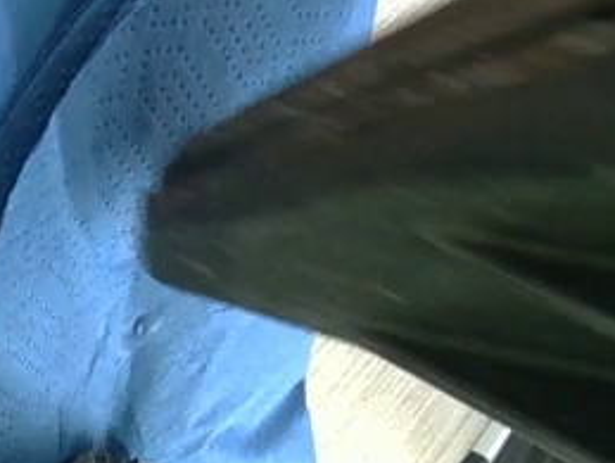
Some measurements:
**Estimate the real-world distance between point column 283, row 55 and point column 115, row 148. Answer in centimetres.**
roughly 2.9 centimetres

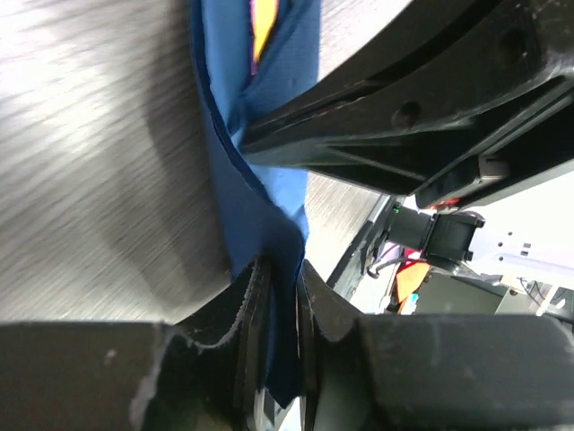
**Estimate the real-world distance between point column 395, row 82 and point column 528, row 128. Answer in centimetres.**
roughly 4.1 centimetres

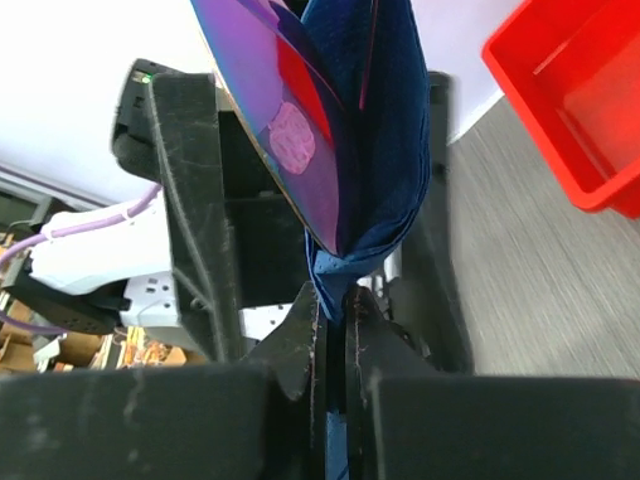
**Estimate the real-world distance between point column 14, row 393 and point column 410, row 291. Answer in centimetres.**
roughly 15.3 centimetres

